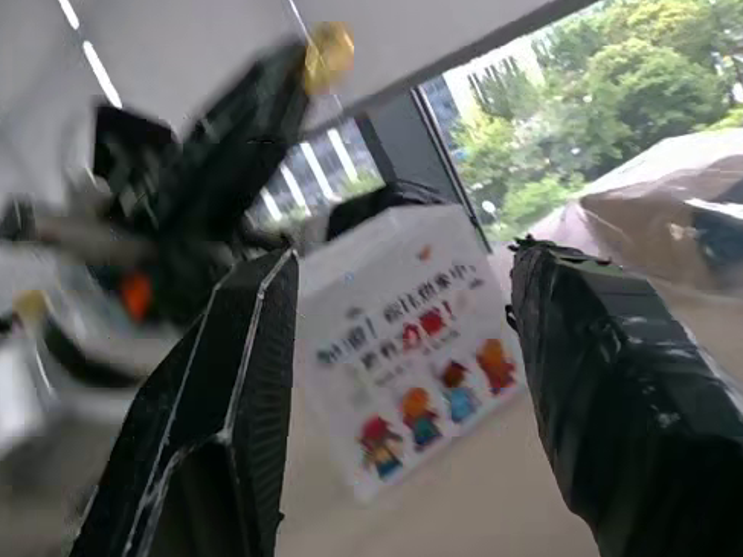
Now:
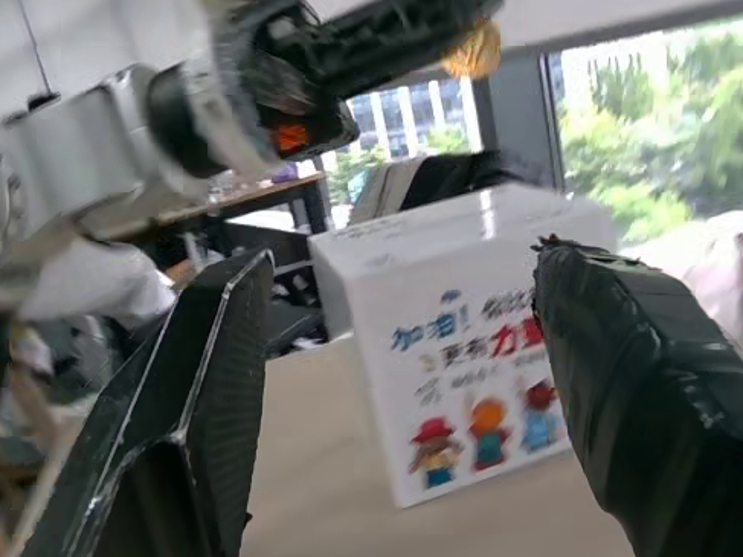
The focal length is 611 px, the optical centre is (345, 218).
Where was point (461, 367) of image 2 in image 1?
[380, 368]
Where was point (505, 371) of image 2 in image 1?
[418, 362]
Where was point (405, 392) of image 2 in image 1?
[341, 403]
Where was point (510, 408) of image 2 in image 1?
[431, 391]
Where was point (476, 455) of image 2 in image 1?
[415, 439]
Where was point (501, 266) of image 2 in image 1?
[389, 276]
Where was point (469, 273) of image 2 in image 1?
[365, 290]
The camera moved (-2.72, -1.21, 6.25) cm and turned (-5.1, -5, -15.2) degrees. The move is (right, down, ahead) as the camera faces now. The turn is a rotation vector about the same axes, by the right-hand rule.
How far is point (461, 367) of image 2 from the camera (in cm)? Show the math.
In image 1: (380, 368)
Lens distortion: small
Corrected for the turn = (380, 368) rotated by (5.1, 5, 15.2) degrees = (399, 324)
Parallax in x = 399 - 461 = -62 px
Pixels from centre = 399 - 345 = 54 px
Depth = (focal length × move right - pixels from centre × move ahead) / parallax = (611 × (-2.72) - 54 × 6.25) / (-62) = (-1661.92 - 337.5) / (-62) = -1999.42 / (-62) = 32.2 cm
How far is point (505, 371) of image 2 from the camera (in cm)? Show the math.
In image 1: (418, 362)
Lens distortion: small
Corrected for the turn = (418, 362) rotated by (5.1, 5, 15.2) degrees = (437, 328)
Parallax in x = 437 - 505 = -68 px
Pixels from centre = 437 - 345 = 92 px
Depth = (focal length × move right - pixels from centre × move ahead) / parallax = (611 × (-2.72) - 92 × 6.25) / (-68) = (-1661.92 - 575) / (-68) = -2236.92 / (-68) = 32.9 cm
